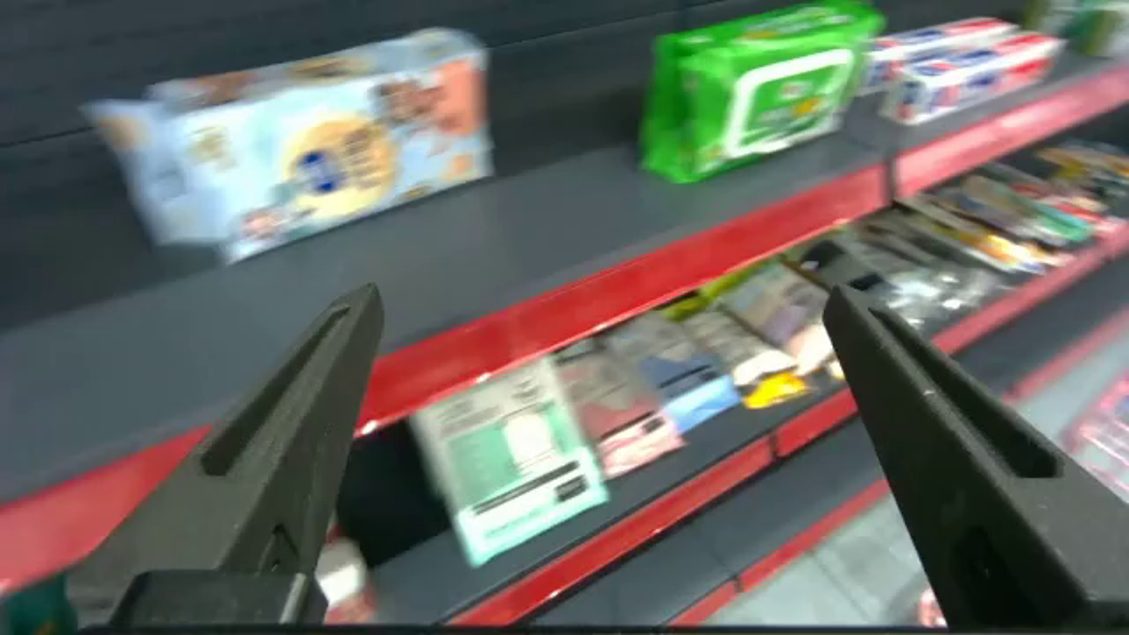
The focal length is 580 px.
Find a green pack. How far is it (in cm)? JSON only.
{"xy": [759, 73], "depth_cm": 42.9}
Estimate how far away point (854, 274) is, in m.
0.88
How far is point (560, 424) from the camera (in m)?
0.72
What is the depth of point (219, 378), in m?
0.35
